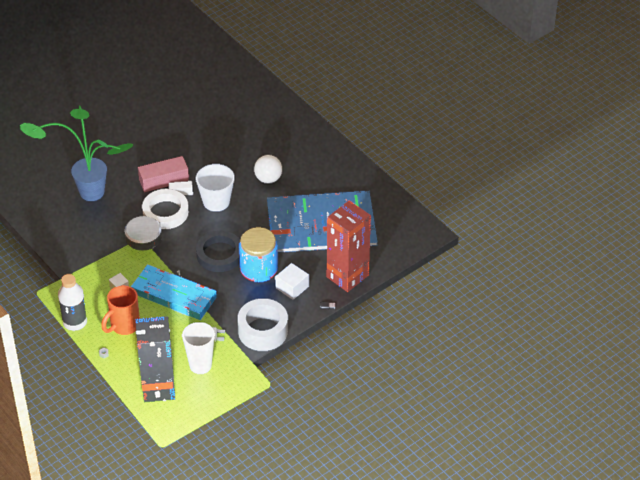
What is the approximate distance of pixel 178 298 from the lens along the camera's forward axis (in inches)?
159.42

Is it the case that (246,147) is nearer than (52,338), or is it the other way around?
(246,147)

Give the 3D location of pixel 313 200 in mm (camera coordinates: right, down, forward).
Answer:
(-15, -94, 4274)

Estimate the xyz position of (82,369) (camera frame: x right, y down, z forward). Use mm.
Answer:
(-641, 350, 4838)

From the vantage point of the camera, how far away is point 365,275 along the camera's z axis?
4119 mm

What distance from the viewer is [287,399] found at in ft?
15.659

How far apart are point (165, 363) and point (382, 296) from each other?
4.355 ft

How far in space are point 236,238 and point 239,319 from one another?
0.266 m

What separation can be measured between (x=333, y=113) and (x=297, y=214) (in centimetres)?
131.0

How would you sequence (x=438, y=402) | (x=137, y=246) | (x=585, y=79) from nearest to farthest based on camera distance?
(x=137, y=246)
(x=438, y=402)
(x=585, y=79)

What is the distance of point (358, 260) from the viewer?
405.2cm

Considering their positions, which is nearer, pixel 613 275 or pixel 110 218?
pixel 110 218

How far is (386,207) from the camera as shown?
4276 mm

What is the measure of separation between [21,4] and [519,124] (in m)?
1.598

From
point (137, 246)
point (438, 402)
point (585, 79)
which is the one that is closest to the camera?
point (137, 246)

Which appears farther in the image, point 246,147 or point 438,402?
point 438,402

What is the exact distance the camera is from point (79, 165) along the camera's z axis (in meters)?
4.260

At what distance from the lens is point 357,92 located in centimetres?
557.1

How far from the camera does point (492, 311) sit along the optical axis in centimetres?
498.0

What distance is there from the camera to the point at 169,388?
385.5 cm

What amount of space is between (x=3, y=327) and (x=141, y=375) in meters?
0.562

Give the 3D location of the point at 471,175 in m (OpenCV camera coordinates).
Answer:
(0.451, -0.192, 5.332)

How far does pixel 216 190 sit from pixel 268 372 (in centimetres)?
72.3
